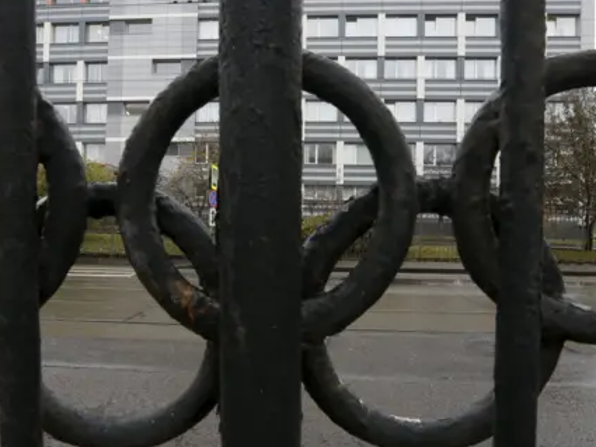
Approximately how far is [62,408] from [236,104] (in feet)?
2.38

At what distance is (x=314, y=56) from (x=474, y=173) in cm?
37

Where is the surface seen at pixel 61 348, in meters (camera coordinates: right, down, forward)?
(-2.85, 1.50, 7.77)

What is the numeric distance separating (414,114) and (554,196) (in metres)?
25.9

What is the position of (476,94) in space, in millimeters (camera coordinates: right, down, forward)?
(13541, -9826, 50159)

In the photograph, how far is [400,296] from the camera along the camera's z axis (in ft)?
46.3

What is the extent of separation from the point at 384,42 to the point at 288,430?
51856mm

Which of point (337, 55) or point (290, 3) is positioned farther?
point (337, 55)

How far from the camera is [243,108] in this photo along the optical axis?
1.05m

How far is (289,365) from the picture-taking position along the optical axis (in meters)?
1.08

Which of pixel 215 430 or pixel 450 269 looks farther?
pixel 450 269

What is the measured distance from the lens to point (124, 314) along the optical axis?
10.7m

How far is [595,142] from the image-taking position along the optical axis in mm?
24659

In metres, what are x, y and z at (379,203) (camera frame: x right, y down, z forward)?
(0.15, -0.04, 1.24)

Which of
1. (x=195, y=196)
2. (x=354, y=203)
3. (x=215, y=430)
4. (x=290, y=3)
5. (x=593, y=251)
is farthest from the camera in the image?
(x=195, y=196)

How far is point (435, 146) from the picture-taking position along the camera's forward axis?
49708mm

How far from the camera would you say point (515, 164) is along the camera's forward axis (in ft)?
3.63

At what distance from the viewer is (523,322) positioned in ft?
3.64

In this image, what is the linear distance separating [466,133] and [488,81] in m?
51.8

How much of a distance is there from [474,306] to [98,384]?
839 cm

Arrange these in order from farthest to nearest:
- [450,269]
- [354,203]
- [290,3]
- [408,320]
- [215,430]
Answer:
[450,269] → [408,320] → [215,430] → [354,203] → [290,3]

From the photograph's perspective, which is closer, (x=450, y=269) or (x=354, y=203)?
(x=354, y=203)

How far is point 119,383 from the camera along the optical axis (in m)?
6.27
